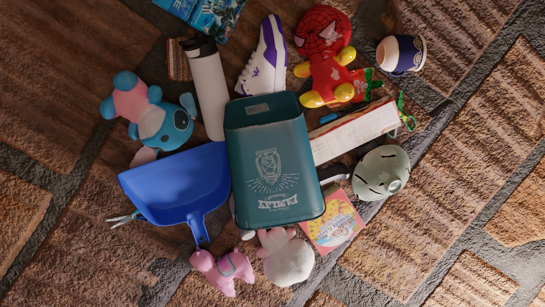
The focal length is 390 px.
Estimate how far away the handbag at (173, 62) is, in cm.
77.5
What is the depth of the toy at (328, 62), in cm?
84.4
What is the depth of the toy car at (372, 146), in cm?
98.2
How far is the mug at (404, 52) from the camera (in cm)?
91.1
